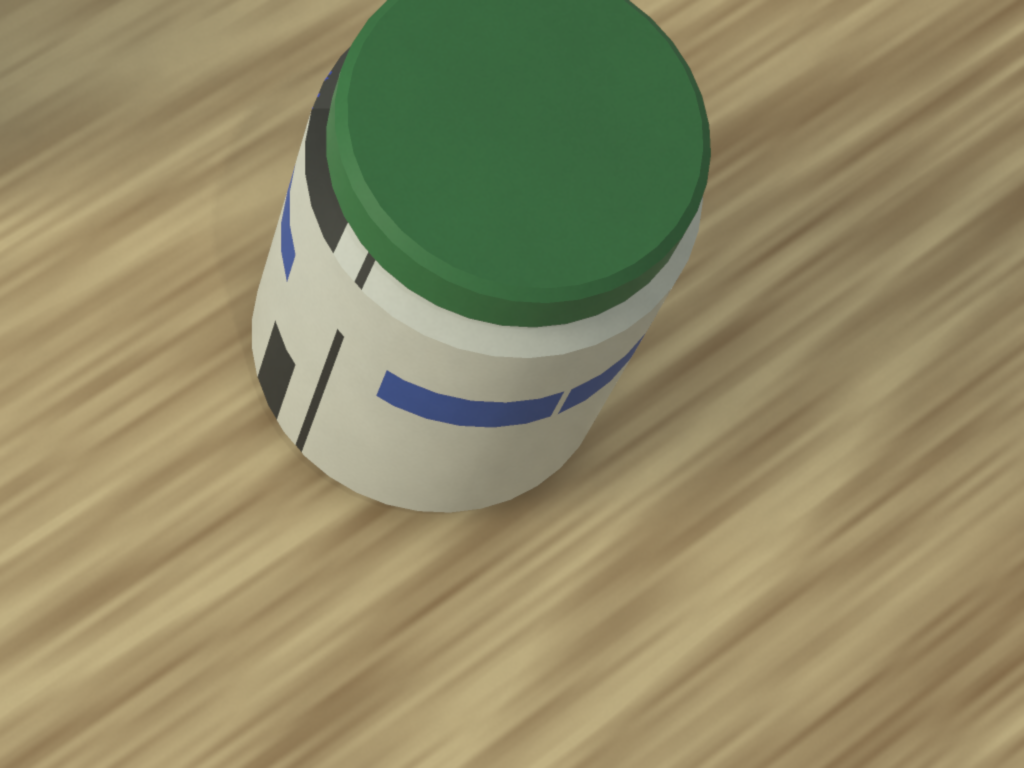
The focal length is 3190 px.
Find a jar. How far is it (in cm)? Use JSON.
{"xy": [477, 242], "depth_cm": 56.7}
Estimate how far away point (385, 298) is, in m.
0.580
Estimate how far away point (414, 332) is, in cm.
58.1
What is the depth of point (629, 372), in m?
0.684
